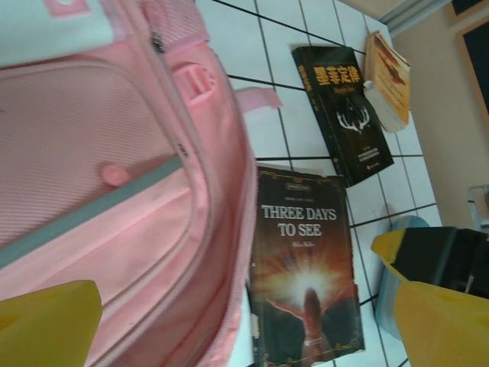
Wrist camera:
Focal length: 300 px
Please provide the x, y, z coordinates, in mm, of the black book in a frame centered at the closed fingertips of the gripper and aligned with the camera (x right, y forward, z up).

148, 351, 138

